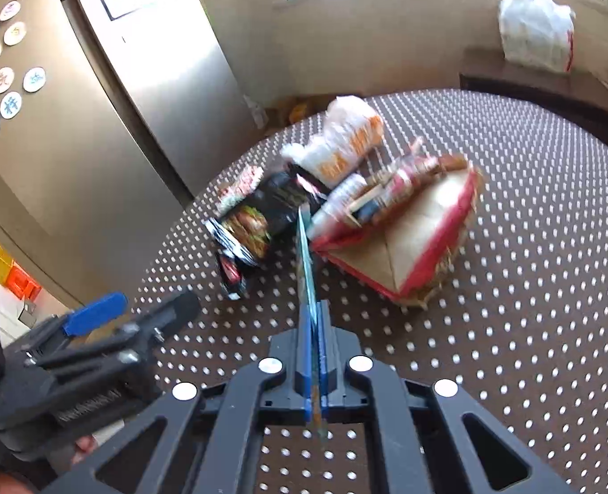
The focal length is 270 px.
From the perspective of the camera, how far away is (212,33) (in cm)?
75.7

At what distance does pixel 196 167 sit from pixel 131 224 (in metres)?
0.32

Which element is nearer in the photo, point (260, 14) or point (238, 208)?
point (238, 208)

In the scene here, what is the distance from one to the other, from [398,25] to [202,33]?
739mm

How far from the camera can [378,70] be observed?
966 mm

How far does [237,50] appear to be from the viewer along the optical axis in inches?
46.35

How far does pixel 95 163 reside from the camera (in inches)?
23.51

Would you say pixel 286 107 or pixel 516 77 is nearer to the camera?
pixel 516 77

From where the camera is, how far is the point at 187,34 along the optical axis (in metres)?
0.68

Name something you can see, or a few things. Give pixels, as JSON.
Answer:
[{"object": "flat green wrapper", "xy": [306, 251]}]

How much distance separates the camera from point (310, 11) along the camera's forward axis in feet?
2.82

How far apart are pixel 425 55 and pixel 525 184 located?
39.06 inches

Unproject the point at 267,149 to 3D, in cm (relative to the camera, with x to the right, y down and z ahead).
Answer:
(-4.5, -11.9, 31.9)

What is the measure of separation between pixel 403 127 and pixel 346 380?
25.8cm

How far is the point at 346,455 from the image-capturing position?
102 mm

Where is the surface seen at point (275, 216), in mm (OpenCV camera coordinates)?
(-21, -22, 203)

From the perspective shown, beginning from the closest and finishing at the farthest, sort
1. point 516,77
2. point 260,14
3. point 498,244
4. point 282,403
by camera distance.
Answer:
point 282,403, point 498,244, point 516,77, point 260,14

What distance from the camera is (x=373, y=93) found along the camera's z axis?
1.07 m
